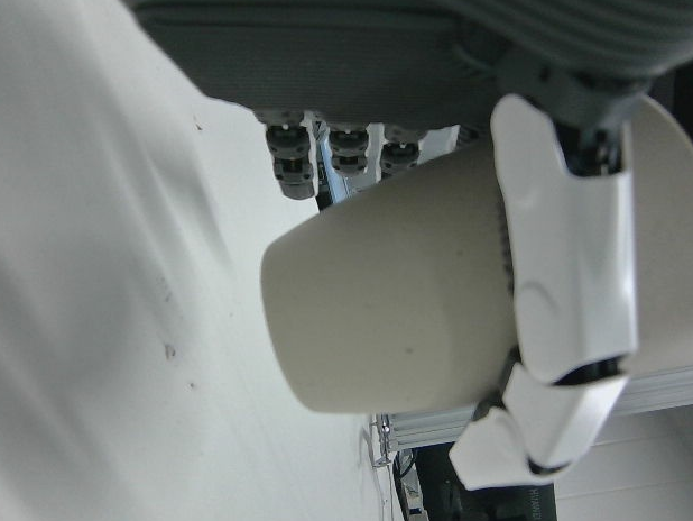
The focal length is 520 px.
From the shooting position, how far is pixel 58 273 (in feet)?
0.514

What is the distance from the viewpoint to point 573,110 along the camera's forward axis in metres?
0.071

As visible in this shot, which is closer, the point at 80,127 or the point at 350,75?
the point at 350,75

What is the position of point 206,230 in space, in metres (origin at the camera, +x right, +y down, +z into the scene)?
(-0.075, -0.016, 0.279)

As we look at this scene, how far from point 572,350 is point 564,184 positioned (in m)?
0.026

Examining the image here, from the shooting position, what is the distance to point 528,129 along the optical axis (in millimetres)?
77

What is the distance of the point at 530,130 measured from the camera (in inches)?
3.01

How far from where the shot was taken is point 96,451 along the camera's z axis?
158mm

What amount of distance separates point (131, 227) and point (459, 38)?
0.163 metres

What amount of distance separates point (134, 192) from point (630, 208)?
0.186m

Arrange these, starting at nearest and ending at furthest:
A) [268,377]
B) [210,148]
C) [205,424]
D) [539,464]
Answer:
[539,464] → [205,424] → [210,148] → [268,377]

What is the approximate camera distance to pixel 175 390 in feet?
0.698

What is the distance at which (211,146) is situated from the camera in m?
0.309

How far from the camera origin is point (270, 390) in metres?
0.333

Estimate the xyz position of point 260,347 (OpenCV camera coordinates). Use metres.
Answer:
(-0.054, 0.055, 0.329)

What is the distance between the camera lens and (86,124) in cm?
18.5

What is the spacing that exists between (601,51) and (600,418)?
0.193 feet

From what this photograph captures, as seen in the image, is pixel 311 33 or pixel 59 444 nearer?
pixel 311 33

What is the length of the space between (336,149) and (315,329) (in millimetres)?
86

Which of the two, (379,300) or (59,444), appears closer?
(379,300)

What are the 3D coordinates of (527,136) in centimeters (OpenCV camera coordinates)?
(2.7, -1.9, 7.7)

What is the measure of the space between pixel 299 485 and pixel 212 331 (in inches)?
6.21

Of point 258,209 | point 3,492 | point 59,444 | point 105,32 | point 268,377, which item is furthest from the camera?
point 258,209
